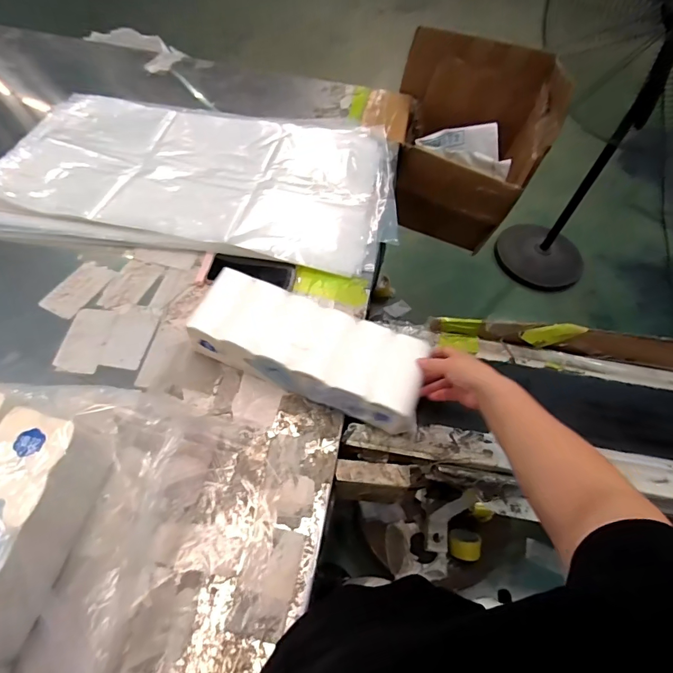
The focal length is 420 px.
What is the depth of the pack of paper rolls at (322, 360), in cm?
67.2
